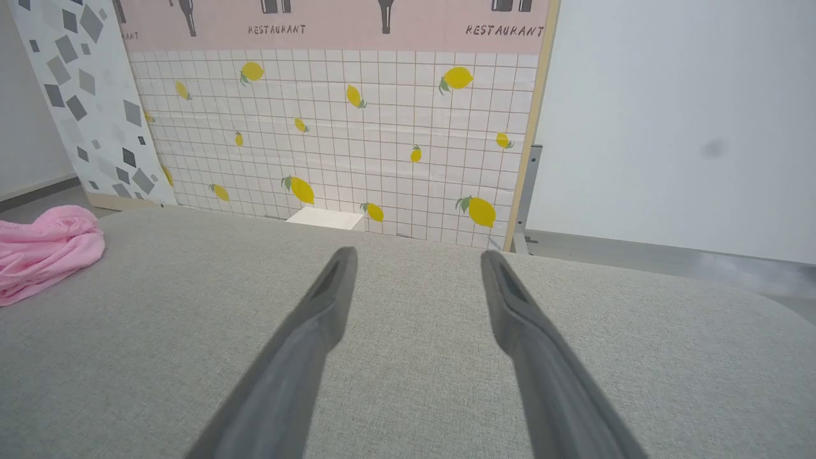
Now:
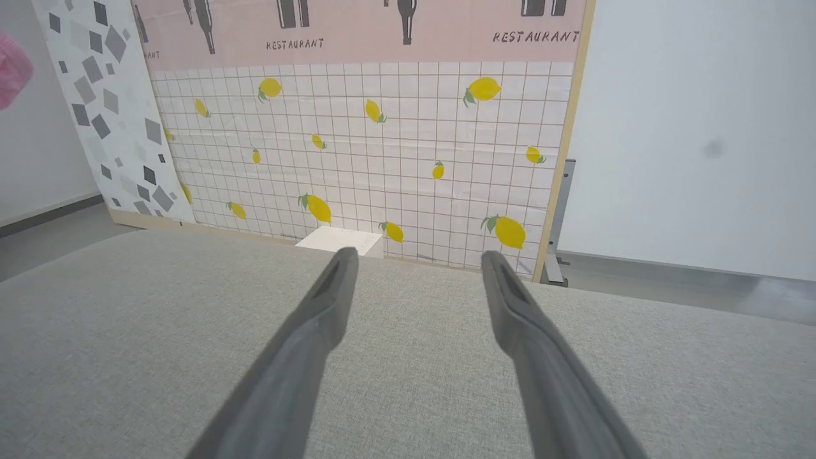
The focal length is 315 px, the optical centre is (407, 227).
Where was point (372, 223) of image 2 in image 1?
[354, 204]
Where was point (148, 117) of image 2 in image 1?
[127, 99]
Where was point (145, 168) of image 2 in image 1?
[124, 150]
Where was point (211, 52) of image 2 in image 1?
[192, 35]
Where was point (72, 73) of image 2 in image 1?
[45, 52]
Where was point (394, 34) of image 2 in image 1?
[373, 23]
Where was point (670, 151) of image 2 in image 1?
[626, 138]
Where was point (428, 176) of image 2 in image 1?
[406, 159]
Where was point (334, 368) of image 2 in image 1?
hidden
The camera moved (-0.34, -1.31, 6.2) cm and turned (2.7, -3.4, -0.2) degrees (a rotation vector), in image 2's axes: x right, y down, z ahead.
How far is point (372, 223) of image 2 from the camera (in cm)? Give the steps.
In image 1: (354, 204)
Lens distortion: small
Without the rotation = (354, 204) rotated by (-2.7, 3.4, 0.2) degrees = (373, 219)
Shift in y = 219 - 223 = -4 px, too small to triangulate
Depth by eye ≈ 96.4 cm
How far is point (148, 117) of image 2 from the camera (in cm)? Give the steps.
In image 1: (127, 99)
Lens distortion: too large to triangulate
Depth by eye ≈ 105.2 cm
